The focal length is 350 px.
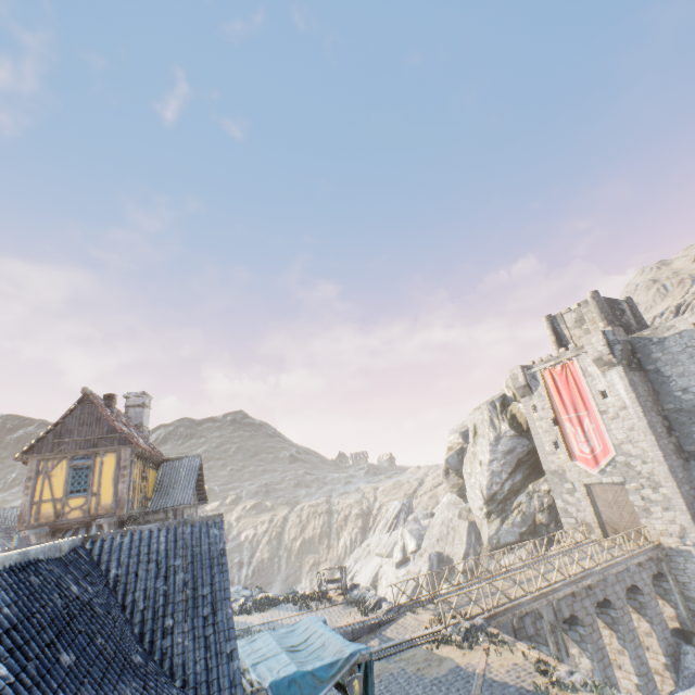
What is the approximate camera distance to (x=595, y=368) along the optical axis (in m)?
27.2

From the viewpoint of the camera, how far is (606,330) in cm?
2656

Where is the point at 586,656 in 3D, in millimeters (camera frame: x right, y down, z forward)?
(12565, 16211, 18234)

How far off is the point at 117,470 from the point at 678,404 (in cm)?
3573

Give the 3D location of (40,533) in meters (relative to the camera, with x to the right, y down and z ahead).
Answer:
(-13.84, 8.40, 15.67)

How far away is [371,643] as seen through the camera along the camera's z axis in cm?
1656

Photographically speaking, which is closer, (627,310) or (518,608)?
(518,608)

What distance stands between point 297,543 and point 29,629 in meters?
67.1

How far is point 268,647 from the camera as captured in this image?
8875 mm

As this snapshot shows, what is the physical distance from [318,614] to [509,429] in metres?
24.4

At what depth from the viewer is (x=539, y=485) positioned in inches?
1268

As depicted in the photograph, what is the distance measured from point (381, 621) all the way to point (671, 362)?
2656cm

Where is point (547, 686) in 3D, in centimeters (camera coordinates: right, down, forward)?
(613, 1038, 1063)

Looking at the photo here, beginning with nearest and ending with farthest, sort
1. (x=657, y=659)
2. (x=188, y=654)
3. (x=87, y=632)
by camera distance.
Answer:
(x=87, y=632)
(x=188, y=654)
(x=657, y=659)

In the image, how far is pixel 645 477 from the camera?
947 inches

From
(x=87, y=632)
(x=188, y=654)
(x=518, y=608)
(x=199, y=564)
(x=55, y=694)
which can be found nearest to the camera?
(x=55, y=694)

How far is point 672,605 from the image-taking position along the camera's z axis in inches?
870

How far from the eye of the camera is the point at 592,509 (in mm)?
27031

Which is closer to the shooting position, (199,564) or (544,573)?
(199,564)

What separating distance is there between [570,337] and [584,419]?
32.1 feet

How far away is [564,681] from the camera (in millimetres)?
10773

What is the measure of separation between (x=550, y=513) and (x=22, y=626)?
122 feet

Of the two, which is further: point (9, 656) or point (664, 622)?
point (664, 622)
